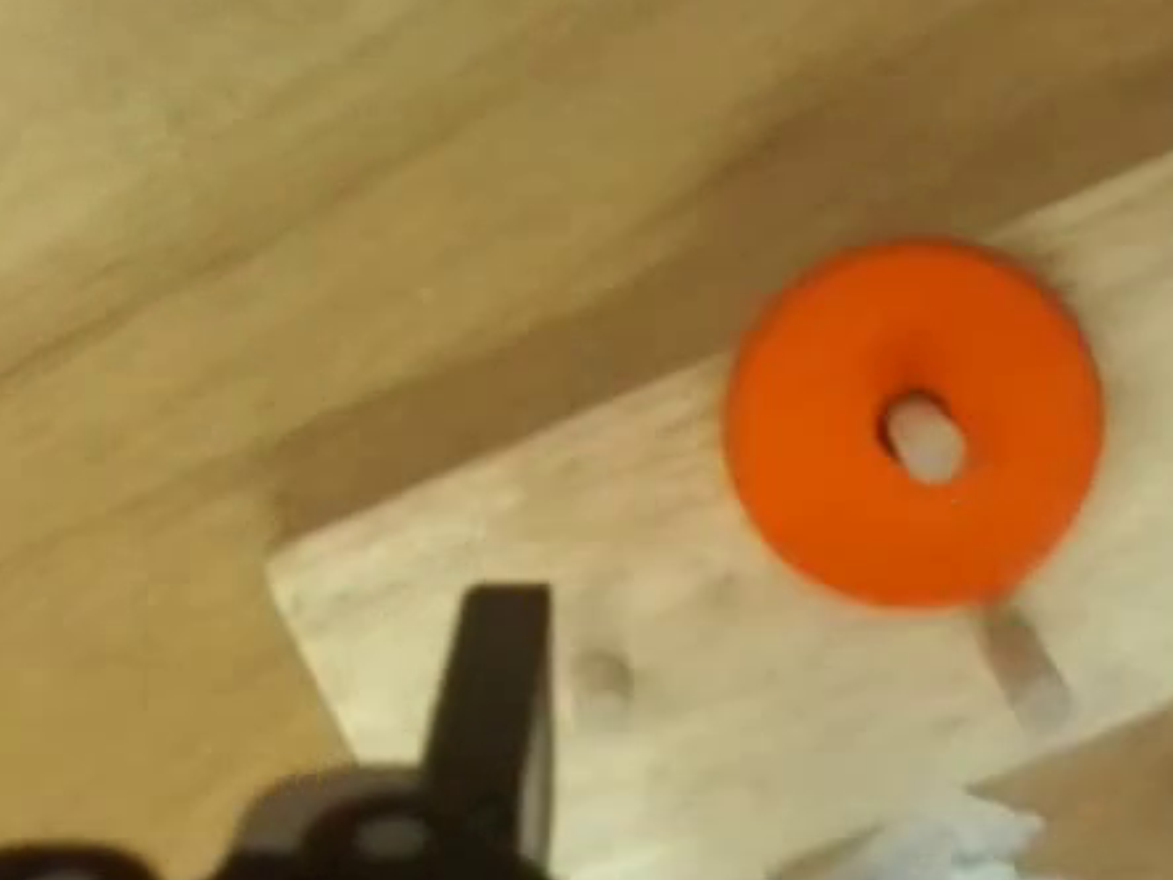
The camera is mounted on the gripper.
(1) Estimate the bright orange disc's real width, not how big it looks in the image. Report lengths in cm.
Solution: Around 3.7 centimetres
